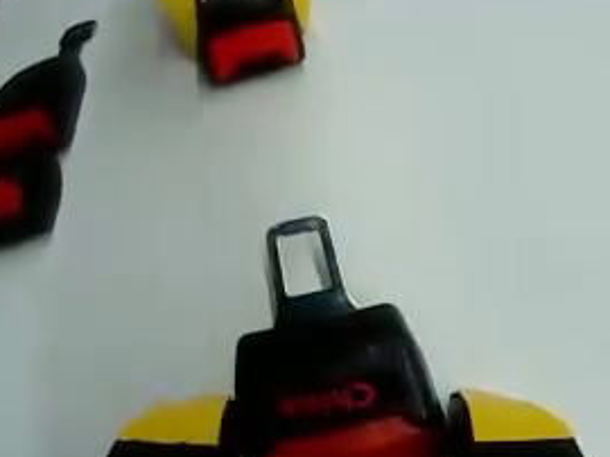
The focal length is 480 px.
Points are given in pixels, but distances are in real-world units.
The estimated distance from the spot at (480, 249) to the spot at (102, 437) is 14 centimetres.
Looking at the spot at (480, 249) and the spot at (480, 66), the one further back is the spot at (480, 66).
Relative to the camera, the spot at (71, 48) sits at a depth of 30 centimetres.
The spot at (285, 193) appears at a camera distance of 19 centimetres.
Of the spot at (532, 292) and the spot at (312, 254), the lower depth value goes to the spot at (532, 292).
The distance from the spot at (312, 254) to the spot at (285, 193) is 3 centimetres.
